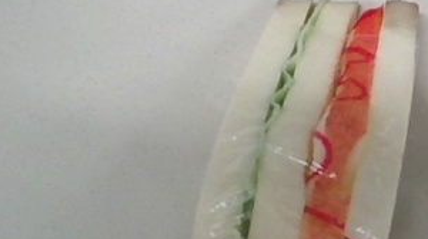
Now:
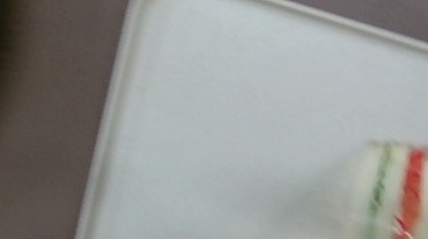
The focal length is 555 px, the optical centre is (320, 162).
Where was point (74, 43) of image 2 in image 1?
out of view
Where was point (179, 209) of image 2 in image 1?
out of view
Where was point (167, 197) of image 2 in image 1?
out of view
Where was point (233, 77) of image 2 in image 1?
out of view
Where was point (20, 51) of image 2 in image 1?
out of view
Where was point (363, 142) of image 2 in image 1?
out of view
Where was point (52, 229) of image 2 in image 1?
out of view
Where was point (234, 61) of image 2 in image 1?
out of view
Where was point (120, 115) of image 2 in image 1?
out of view
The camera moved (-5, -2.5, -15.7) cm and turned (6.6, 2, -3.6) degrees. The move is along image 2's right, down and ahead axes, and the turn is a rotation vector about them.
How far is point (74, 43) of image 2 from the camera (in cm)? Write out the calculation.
Same point in image 1: out of view, so can't triangulate
Depth ≈ 36.5 cm
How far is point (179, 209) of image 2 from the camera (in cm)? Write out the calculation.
Same point in image 1: out of view, so can't triangulate
Depth ≈ 37.4 cm
